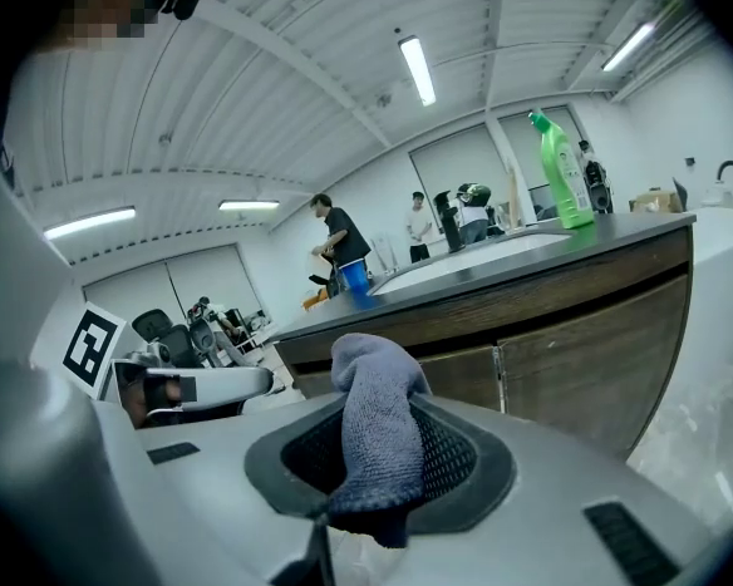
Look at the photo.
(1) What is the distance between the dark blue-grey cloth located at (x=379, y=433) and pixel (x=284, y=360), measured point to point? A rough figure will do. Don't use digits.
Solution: Thirty-seven centimetres
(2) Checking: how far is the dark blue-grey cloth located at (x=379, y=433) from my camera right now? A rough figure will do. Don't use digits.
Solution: Six centimetres
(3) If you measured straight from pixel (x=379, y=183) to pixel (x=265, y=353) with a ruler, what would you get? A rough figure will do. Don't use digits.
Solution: Four hundred centimetres
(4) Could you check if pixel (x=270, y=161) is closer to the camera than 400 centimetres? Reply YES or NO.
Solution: YES
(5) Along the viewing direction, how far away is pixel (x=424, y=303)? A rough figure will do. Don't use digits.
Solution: Twenty-three centimetres
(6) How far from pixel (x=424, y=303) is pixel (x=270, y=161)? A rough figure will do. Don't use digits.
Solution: Three hundred forty-four centimetres
